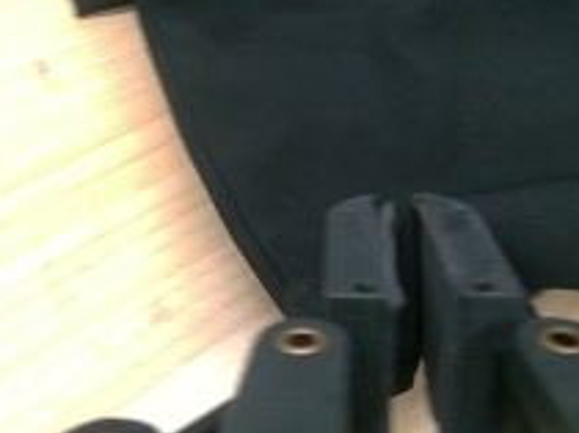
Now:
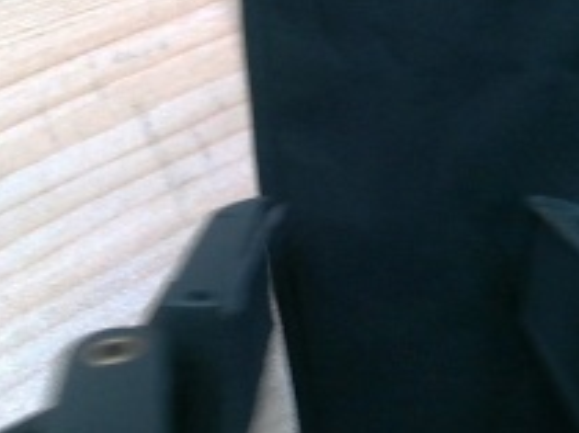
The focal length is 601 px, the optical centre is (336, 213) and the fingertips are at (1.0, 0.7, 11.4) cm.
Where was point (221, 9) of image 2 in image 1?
[105, 152]
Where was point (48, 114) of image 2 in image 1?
out of view
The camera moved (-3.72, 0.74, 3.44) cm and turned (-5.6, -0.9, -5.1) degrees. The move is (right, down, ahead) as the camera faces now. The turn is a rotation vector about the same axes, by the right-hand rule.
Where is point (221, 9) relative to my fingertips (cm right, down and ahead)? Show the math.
In image 1: (105, 152)
Lens distortion: small
Corrected for the turn = (105, 152) rotated by (5.6, 0.9, 5.1) degrees = (121, 72)
Parallax in x = 121 − 221 = -100 px
Pixels from centre = 121 − 336 = -215 px
Depth = (focal length × move right − pixels from centre × move ahead) / parallax = (601 × (-3.72) − (-215) × 3.44) / (-100) = (-2235.72 − (-739.6)) / (-100) = -1496.12 / (-100) = 15.0 cm
Right of the camera = (x − centre x) × depth / focal length = (221 − 336) × 15.0 / 601 = -2.9 cm
Down from the camera = (y − centre y) × depth / focal length = (9 − 213) × 15.0 / 601 = -5.1 cm
Offset = (right, down, depth) − fingertips = (-2.9, -5.1, 15.0) − (1.0, 0.7, 11.4) = (-3.9, -5.8, 3.6) cm
Between the fingers? no
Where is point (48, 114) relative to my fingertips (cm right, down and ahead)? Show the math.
In image 1: out of view, so can't triangulate
Depth ≈ 13.1 cm
Right of the camera = (x − centre x) × depth / focal length = (48 − 336) × 13.1 / 601 = -6.3 cm
Down from the camera = (y − centre y) × depth / focal length = (114 − 213) × 13.1 / 601 = -2.2 cm
Offset = (right, down, depth) − fingertips = (-6.3, -2.2, 13.1) − (1.0, 0.7, 11.4) = (-7.3, -2.9, 1.7) cm
Between the fingers? no
